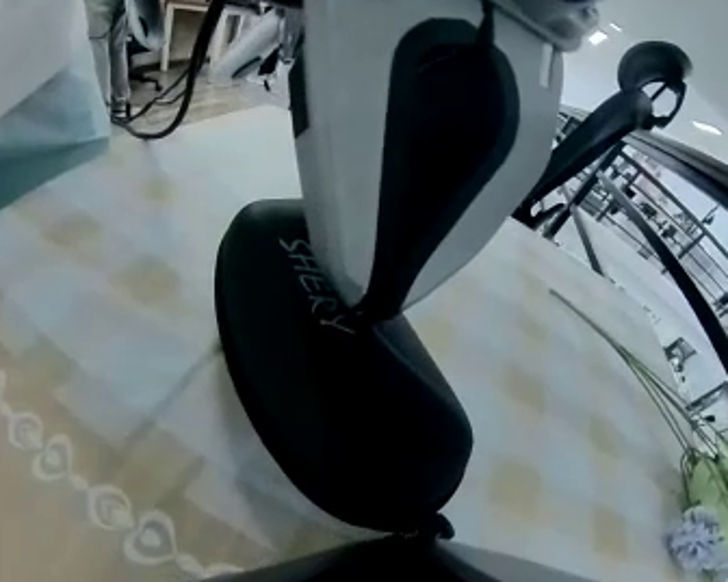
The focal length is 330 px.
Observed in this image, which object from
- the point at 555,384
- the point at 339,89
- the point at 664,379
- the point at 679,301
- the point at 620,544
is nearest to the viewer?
the point at 339,89

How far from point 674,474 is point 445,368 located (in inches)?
8.68

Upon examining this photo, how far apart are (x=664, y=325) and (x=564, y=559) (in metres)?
4.967

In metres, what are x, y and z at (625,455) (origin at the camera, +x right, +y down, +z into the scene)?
(0.181, 0.106, 0.163)

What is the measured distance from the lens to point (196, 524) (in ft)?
0.288

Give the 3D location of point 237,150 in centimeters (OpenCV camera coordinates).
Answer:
(-11.6, -13.1, 30.0)

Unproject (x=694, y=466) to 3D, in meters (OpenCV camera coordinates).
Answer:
(0.231, 0.108, 0.136)

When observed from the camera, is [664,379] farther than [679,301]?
No

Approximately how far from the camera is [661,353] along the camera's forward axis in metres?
0.299

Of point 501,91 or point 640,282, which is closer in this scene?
point 501,91

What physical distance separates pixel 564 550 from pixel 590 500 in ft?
0.133

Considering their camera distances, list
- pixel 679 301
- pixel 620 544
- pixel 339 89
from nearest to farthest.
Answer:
pixel 339 89
pixel 620 544
pixel 679 301

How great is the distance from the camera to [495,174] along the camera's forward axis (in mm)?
101

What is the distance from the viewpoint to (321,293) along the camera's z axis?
110 millimetres

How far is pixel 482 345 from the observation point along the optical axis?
200 millimetres

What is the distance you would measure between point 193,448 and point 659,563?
266 mm

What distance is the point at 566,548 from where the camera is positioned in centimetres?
10.6

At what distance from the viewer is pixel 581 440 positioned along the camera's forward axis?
16.2 centimetres

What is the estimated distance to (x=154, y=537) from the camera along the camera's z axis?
0.264 ft

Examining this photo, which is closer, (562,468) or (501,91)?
(501,91)

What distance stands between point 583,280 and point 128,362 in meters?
0.433

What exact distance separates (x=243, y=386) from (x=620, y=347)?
336 millimetres

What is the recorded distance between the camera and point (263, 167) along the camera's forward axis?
0.287m
